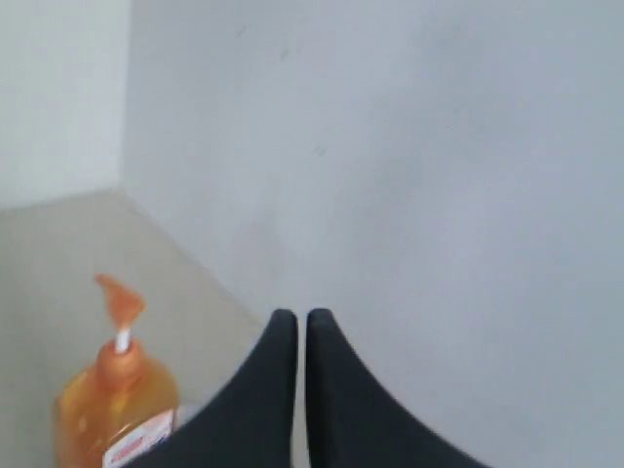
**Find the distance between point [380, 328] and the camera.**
Roughly 25.0 inches from the viewpoint.

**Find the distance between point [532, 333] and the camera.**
Roughly 19.5 inches from the viewpoint.

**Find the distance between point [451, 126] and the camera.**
Roughly 20.1 inches from the viewpoint.

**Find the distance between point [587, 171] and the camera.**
Roughly 16.9 inches from the viewpoint.

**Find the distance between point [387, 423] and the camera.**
Roughly 2.7 inches from the viewpoint.

